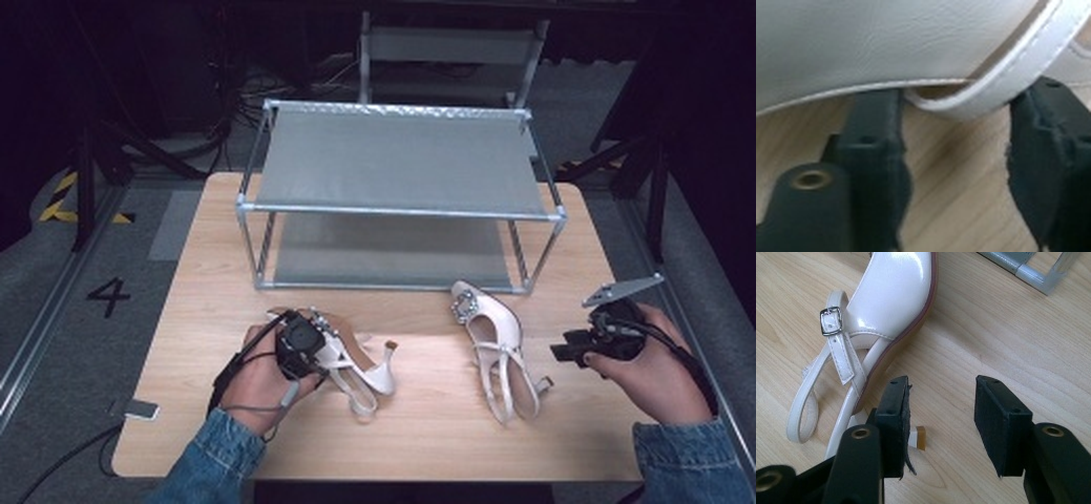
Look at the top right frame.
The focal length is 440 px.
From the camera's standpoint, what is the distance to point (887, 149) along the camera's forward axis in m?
0.078

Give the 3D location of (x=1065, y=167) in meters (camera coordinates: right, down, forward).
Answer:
(0.025, 0.007, 0.077)

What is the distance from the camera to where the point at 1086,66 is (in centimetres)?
12.6

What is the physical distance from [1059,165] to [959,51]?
0.030 m

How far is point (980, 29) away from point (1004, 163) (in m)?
0.053

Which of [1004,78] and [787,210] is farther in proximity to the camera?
[1004,78]

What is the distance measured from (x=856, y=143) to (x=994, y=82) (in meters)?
0.031

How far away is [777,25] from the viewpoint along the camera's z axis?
3.11 inches

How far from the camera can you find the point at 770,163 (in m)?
0.129

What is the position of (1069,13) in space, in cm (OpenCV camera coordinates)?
(2.8, -2.2, 8.5)

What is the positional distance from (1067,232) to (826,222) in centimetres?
4.4

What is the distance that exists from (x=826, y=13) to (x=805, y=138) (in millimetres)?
48

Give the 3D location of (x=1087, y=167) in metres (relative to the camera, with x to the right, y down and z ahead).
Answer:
(0.029, 0.007, 0.077)

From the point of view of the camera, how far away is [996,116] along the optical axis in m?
0.129

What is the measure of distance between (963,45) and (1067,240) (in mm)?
42

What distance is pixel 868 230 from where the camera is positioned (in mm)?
81

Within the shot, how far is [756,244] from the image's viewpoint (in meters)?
0.062

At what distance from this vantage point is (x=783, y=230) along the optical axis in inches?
2.53

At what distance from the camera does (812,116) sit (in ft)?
0.424
